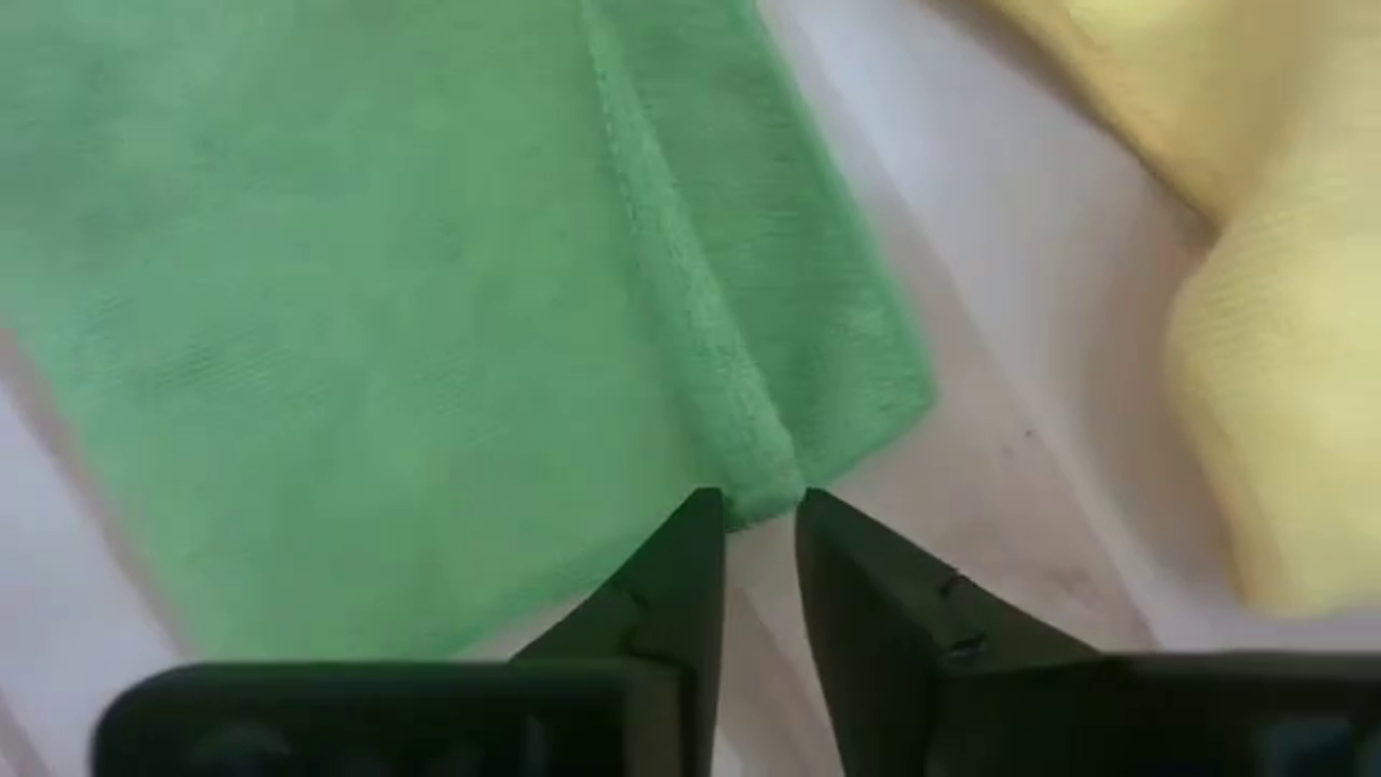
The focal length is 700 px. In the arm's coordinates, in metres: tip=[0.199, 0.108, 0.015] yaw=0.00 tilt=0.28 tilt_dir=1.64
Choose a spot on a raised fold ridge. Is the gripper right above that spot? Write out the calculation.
Raised fold ridge: pixel (751, 480)
Going straight down, the gripper lands at: (749, 473)
Gap right in the picture ~ 0.000 m
Gap up in the picture ~ -0.002 m
Picture right, in the arm's axes = (cos(yaw), sin(yaw)) = (cos(0.00), sin(0.00)) = (1.000, 0.000)
Picture up, in the arm's axes = (-sin(yaw), cos(yaw)) = (0.000, 1.000)
Move = gap right * picture right + gap up * picture up = 0.000 * (1.000, 0.000) + (-0.002) * (0.000, 1.000) = (0.000, -0.002) m
Goal = tip + move = (0.199, 0.108) + (0.000, -0.002) = (0.199, 0.106) m
Distance to move = sqrt(0.000**2 + (-0.002)**2) = 0.002 m
Lined up (within 0.02 m)? 0.002 < 0.02, so yes
